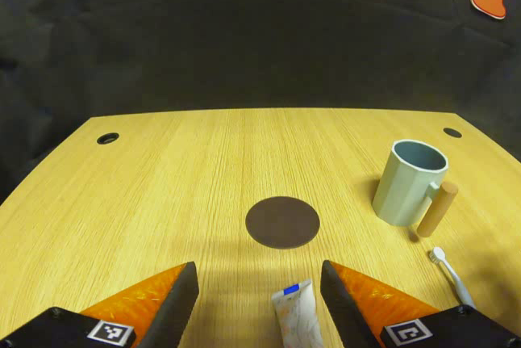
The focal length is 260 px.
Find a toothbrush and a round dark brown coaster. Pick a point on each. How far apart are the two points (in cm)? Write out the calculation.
Toothbrush: at (435, 253), depth: about 18.8 cm
Round dark brown coaster: at (281, 221), depth: about 24.7 cm
Difference across the image: about 15.0 cm
Depth difference = 24.7 - 18.8 = 5.9 cm
Straight-line distance = sqrt(difference across the image^2 + depth difference^2) = sqrt(15.0^2 + 5.9^2) = 16.1 cm
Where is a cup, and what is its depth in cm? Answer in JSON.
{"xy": [414, 178], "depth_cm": 20.8}
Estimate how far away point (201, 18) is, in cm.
42.5
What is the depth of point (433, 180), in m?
0.201
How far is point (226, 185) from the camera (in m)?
0.296
